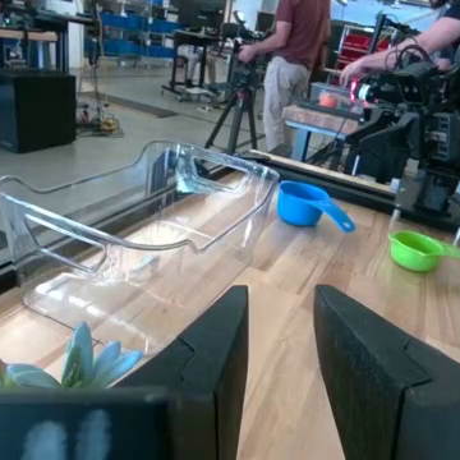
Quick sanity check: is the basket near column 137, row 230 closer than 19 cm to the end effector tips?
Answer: no
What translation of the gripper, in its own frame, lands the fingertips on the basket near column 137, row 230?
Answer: 15.2 cm to the left, 11.9 cm down, 39.7 cm forward
